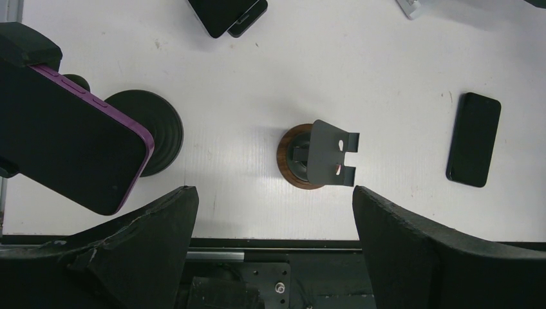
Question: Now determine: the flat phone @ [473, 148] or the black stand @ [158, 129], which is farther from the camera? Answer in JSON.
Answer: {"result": "flat phone"}

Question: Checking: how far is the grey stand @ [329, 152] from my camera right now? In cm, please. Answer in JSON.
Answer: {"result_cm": 31}

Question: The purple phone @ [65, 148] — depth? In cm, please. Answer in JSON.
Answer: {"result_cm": 15}

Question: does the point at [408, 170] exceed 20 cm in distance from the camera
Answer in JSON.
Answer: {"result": true}

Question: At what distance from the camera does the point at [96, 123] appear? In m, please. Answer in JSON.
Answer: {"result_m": 0.14}

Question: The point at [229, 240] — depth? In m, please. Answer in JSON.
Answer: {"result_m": 0.39}

